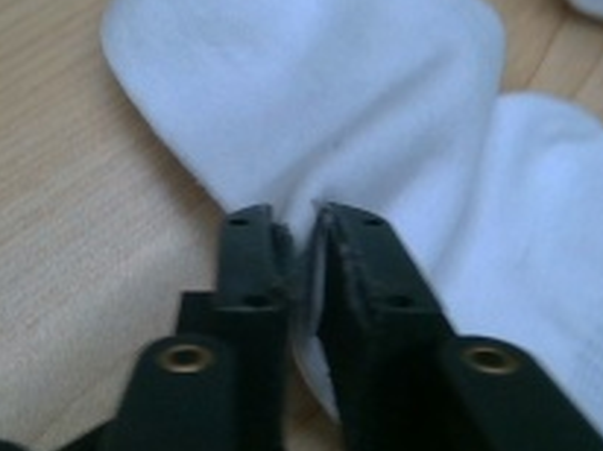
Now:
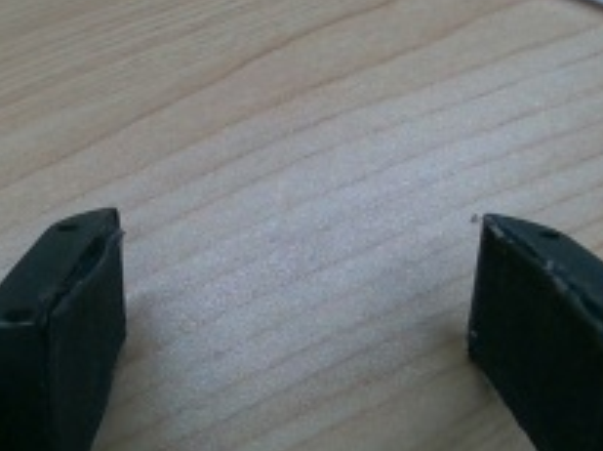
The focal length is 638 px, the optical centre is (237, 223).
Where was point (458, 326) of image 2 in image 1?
moved
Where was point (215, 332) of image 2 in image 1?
out of view
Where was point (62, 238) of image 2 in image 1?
on the gripper
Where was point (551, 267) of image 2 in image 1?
on the gripper
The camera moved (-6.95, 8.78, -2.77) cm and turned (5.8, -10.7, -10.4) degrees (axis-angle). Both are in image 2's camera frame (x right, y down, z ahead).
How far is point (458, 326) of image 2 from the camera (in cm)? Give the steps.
Same point in image 1: it moved, so can't triangulate
Estimated depth ≈ 10.8 cm
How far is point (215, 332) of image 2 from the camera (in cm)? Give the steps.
Same point in image 1: out of view, so can't triangulate
Estimated depth ≈ 10.8 cm
